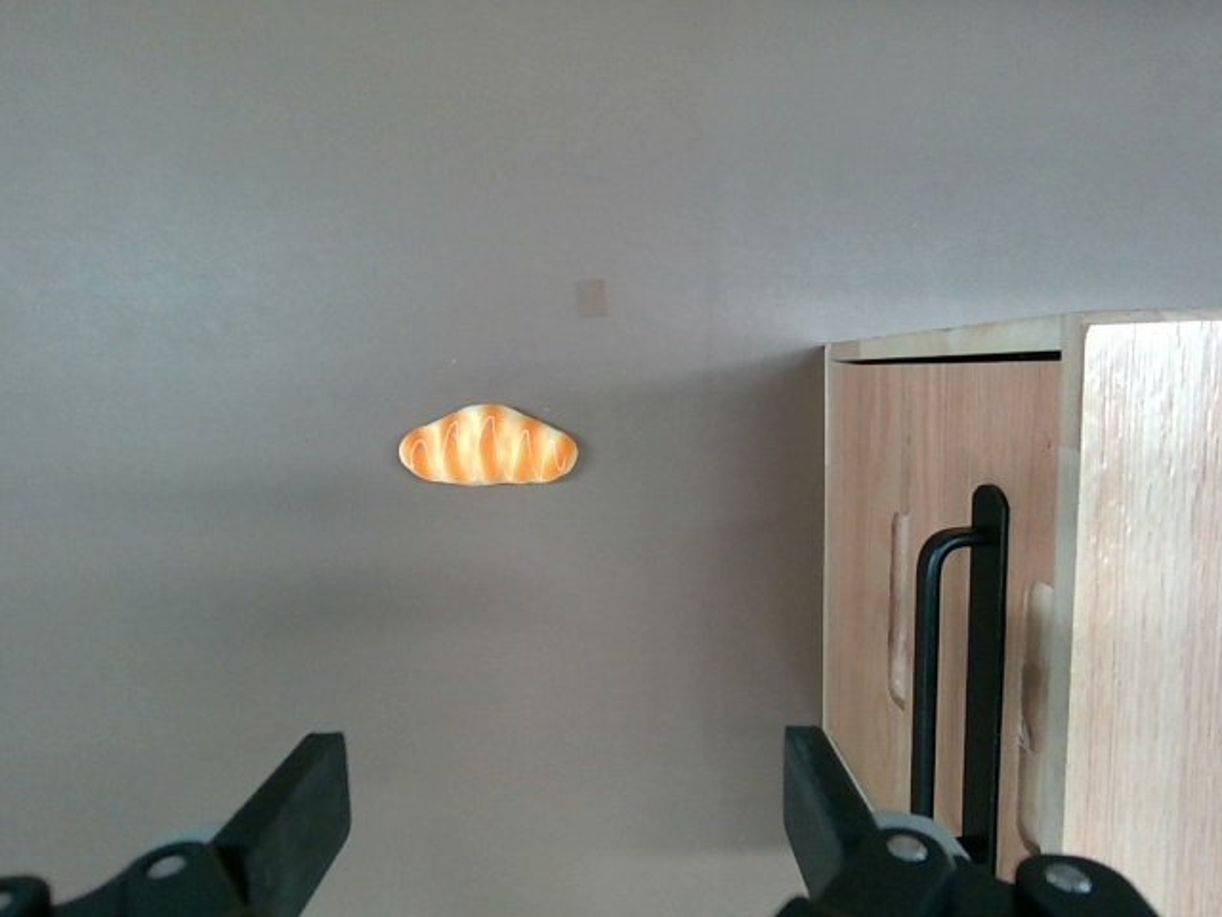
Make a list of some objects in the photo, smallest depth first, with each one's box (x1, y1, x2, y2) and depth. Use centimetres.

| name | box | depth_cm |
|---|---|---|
| wooden cabinet | [823, 313, 1222, 913] | 27.2 |
| orange bread toy | [399, 405, 579, 485] | 56.0 |

